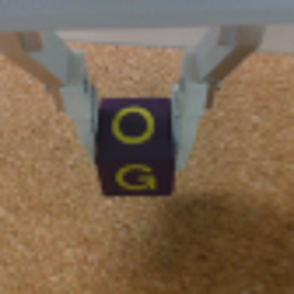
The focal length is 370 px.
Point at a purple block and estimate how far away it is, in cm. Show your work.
Pixel: (145, 145)
Endpoints: (99, 147), (173, 147)
Size in pixels = 173 − 99 = 74 px
Actual size ≈ 3.7 cm
Depth = focal length × actual size ÷ size in pixels = 370 × 3.7 ÷ 74 = 18.5 cm
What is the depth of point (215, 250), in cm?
21.2
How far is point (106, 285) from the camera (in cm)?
20.7
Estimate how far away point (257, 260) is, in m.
0.206
